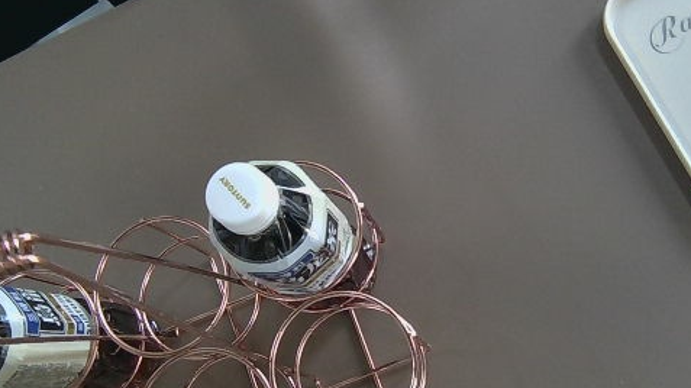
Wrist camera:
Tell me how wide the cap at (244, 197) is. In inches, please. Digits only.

1.3

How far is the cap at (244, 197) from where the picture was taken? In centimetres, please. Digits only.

30.2

